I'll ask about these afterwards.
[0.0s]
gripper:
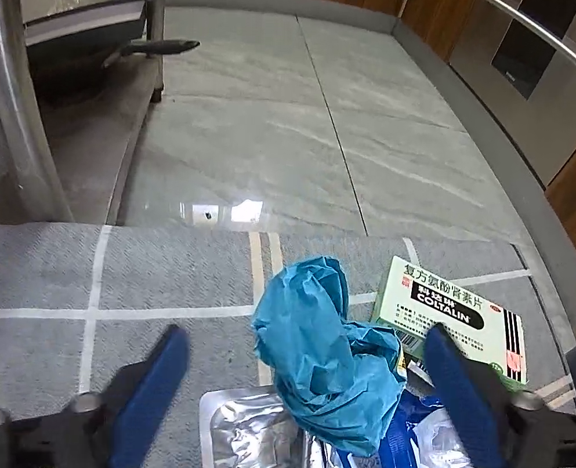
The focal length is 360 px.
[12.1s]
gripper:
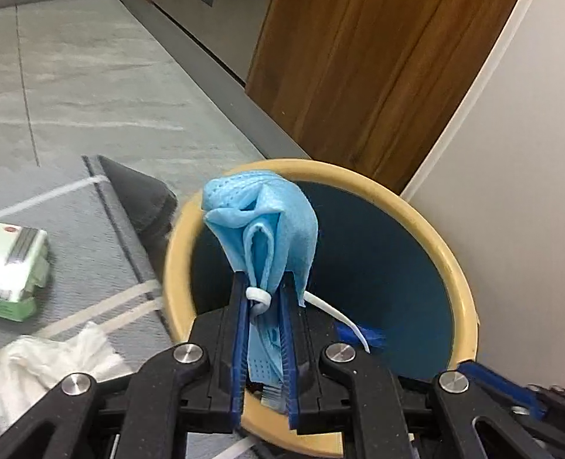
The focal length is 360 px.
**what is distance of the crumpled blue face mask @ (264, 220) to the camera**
9.8cm.

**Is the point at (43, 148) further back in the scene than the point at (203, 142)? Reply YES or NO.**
NO.

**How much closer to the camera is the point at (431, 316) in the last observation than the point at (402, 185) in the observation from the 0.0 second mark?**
39.7cm.

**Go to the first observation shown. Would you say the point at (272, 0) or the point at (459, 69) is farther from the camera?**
The point at (272, 0).

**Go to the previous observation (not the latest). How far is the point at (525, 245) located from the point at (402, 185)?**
32.8cm.

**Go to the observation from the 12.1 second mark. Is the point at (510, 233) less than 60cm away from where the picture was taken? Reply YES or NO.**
YES.

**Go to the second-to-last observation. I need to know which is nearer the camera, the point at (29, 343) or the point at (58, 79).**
The point at (29, 343).

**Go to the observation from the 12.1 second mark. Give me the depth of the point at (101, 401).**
6.3cm.

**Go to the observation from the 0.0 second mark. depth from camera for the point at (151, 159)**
62.9cm.

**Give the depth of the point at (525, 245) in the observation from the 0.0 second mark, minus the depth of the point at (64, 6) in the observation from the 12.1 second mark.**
-32.4cm.

